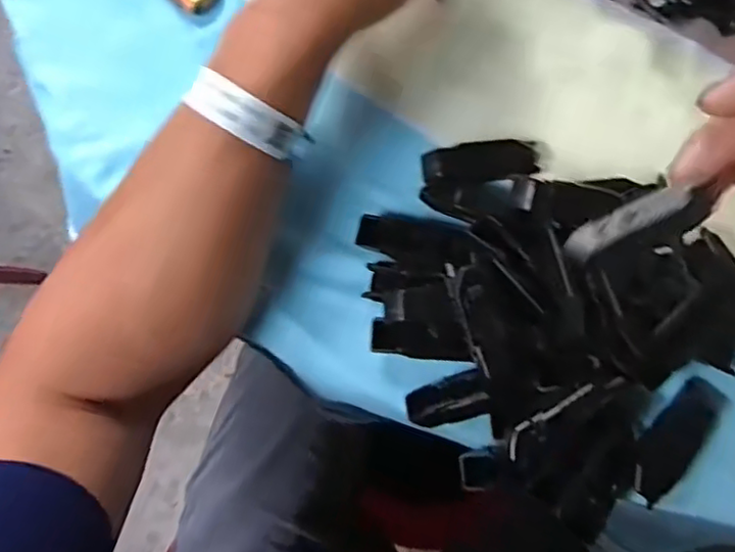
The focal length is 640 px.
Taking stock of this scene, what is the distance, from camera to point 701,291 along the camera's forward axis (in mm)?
328

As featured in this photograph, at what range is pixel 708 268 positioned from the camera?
0.333 m

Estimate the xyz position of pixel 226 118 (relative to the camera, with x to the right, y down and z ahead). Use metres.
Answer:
(-0.066, -0.074, 0.297)

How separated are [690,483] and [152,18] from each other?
404 millimetres

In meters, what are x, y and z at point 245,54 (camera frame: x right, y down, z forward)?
(-0.058, -0.106, 0.298)

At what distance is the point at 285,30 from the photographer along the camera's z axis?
291 millimetres

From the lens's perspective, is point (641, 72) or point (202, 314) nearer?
point (202, 314)

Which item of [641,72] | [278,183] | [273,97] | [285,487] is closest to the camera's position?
[273,97]

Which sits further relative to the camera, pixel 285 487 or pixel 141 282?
pixel 285 487

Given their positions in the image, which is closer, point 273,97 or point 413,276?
point 273,97

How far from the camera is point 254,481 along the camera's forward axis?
59.5 centimetres

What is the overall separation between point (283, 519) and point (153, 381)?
0.308 metres

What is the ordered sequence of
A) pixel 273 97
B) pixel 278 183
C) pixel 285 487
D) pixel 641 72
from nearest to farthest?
pixel 273 97, pixel 278 183, pixel 641 72, pixel 285 487

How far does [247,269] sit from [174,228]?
0.156ft

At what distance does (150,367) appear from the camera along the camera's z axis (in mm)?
322

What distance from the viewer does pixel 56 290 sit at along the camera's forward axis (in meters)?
0.325

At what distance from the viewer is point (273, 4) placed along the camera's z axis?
29.5 cm

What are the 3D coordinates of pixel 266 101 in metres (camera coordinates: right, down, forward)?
(-0.048, -0.084, 0.301)

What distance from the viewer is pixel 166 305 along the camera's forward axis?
0.314m

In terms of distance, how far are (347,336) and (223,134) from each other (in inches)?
5.10

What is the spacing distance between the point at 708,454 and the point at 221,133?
0.300m

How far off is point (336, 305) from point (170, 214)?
10.2 centimetres

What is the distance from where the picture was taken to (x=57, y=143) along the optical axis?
392mm
